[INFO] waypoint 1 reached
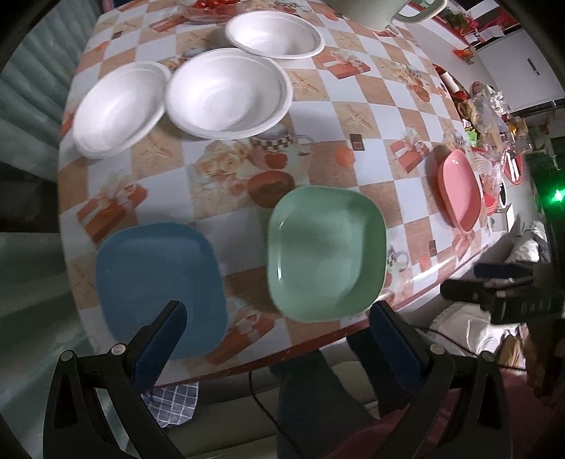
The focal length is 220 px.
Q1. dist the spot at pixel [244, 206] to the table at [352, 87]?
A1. About 23.3 cm

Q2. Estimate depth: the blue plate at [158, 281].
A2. About 20.5 cm

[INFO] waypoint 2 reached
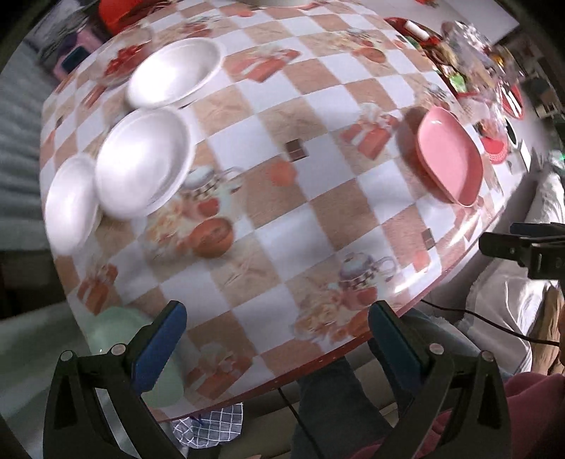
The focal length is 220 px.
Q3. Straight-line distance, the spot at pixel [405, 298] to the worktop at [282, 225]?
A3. About 18.9 cm

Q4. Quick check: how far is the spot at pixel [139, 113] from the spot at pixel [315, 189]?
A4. About 24.2 cm

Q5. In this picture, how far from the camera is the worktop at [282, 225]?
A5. About 24.1 cm

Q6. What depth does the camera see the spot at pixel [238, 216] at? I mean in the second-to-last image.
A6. About 23.0 cm

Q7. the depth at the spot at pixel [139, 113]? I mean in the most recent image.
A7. About 19.6 cm

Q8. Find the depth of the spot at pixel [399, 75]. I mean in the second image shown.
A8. About 24.4 cm

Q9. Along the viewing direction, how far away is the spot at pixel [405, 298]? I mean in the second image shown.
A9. About 24.8 cm

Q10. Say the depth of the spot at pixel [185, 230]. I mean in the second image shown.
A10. About 23.7 cm

